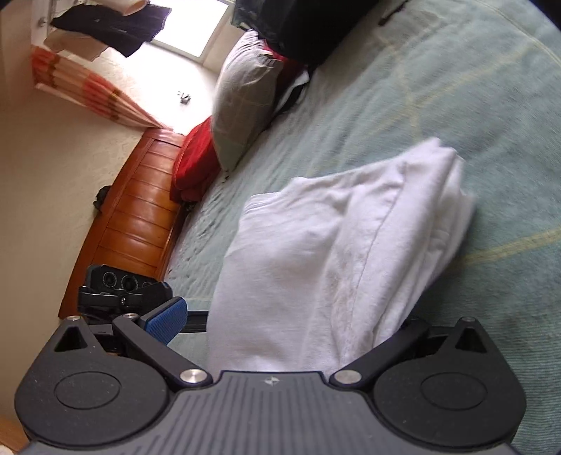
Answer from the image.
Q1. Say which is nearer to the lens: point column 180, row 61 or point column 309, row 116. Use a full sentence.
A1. Out of point column 180, row 61 and point column 309, row 116, closest to the camera is point column 309, row 116.

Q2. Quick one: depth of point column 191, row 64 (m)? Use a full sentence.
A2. In this image, the depth of point column 191, row 64 is roughly 2.37 m.

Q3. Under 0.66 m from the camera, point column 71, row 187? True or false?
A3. false

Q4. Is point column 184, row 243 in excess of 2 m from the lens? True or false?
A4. false

